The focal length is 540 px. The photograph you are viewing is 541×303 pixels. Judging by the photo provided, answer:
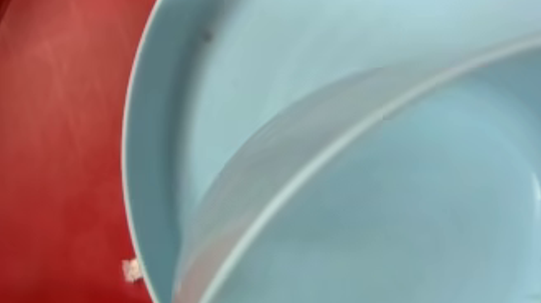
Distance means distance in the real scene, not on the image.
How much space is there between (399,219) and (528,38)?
0.188 feet

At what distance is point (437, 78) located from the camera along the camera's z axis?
0.15 meters

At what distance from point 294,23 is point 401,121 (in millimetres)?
40

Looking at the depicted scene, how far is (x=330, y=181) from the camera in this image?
0.15m

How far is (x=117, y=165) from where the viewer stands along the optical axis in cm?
16.6

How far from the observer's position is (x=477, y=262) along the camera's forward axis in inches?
5.97

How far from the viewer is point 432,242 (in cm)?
15.2

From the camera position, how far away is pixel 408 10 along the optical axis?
6.18 inches

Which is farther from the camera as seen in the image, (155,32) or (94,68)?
(94,68)

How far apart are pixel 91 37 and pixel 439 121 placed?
0.11m

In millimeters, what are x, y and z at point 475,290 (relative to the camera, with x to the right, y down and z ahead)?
(52, 36, 152)

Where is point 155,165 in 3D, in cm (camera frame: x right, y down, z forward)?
(-3.3, 0.4, 15.2)

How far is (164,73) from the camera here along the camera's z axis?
150 millimetres

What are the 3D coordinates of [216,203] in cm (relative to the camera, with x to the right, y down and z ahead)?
(-1.5, 1.4, 14.9)

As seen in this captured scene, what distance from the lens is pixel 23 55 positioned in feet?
0.56

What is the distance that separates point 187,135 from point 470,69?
0.08 meters

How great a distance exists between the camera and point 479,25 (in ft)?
0.51

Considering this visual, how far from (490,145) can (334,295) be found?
57 millimetres

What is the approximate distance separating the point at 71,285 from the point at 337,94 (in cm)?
10.1

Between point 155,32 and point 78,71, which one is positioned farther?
point 78,71
